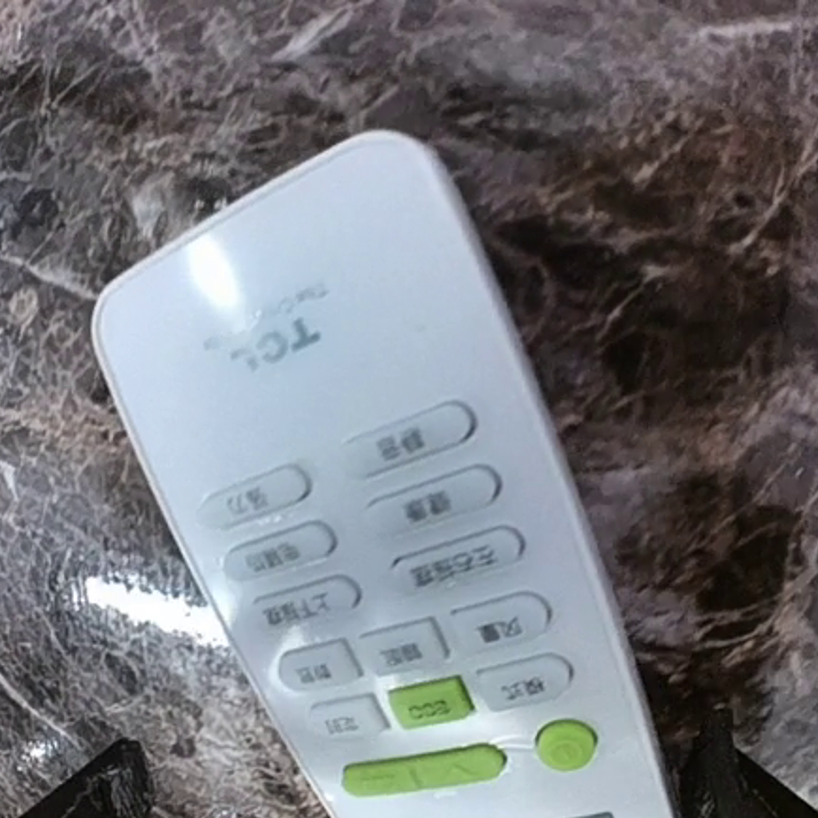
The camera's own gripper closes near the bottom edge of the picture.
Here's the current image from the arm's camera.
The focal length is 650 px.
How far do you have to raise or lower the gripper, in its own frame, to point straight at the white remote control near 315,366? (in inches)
up by 2.5
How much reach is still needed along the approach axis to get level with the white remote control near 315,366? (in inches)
0.4
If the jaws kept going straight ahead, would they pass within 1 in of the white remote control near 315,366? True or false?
false
